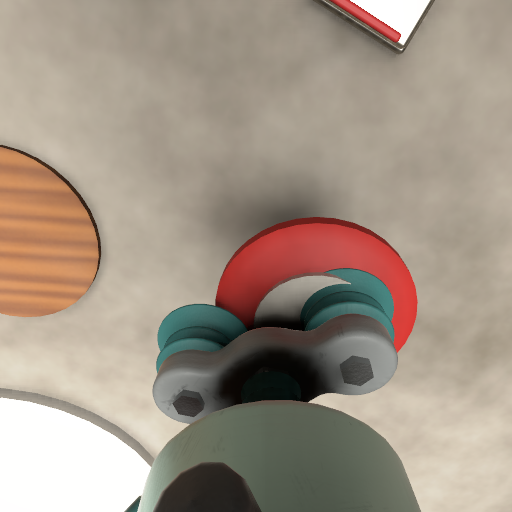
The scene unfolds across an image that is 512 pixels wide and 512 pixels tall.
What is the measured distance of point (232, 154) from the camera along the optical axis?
19.4 cm

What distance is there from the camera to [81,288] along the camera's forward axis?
0.726ft

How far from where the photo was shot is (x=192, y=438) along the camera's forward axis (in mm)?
63

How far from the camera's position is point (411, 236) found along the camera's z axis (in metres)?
0.213

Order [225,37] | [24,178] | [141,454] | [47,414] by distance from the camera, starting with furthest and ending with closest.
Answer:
1. [141,454]
2. [47,414]
3. [24,178]
4. [225,37]

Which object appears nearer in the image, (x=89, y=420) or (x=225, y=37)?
(x=225, y=37)

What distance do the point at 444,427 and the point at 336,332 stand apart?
243 millimetres

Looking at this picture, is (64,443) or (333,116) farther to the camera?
(64,443)

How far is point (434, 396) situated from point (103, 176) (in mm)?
261

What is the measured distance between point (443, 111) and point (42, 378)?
11.63 inches

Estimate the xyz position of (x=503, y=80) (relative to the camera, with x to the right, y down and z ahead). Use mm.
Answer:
(119, -84, 179)

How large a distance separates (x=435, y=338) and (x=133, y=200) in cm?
20.7

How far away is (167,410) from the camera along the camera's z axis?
11.0 cm

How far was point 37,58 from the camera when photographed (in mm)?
175

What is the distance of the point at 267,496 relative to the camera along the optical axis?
0.163ft

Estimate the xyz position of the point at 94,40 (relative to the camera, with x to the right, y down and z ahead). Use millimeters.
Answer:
(-74, -99, 172)

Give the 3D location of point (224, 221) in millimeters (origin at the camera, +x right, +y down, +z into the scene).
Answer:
(-18, -19, 209)

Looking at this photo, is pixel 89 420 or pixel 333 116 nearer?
pixel 333 116

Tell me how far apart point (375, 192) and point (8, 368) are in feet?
0.863

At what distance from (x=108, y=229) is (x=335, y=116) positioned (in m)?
0.137

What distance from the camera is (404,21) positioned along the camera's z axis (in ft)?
0.523

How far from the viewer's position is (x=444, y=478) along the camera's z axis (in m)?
0.304

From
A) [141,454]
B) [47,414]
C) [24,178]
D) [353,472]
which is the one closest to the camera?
[353,472]
